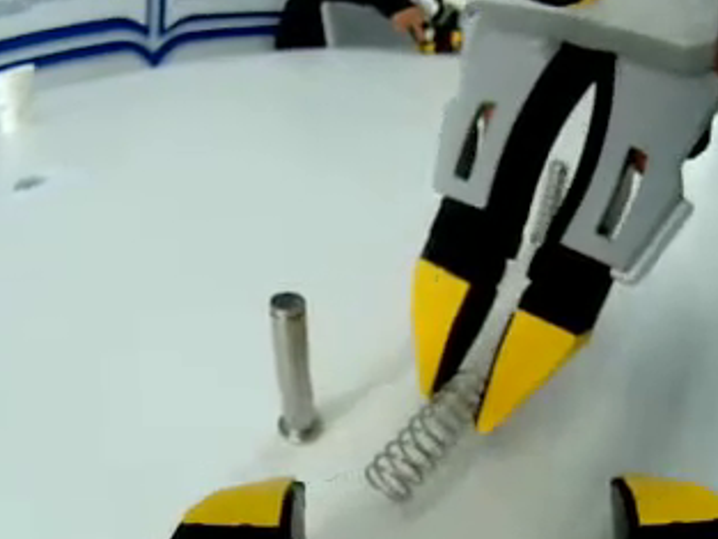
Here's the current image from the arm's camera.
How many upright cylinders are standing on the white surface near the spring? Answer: Just one
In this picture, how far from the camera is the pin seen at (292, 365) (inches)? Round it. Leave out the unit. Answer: 6
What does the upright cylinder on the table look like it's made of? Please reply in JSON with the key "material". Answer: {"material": "metal"}
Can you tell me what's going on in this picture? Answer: A gripper with yellow-tipped black jaws is holding a thin part with a coiled spring at its end over a white table, next to a small upright metal pin.
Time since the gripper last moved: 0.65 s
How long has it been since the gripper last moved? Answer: It has been 0.65 s since the gripper last moved.
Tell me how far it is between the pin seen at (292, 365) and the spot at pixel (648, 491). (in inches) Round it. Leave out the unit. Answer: 4
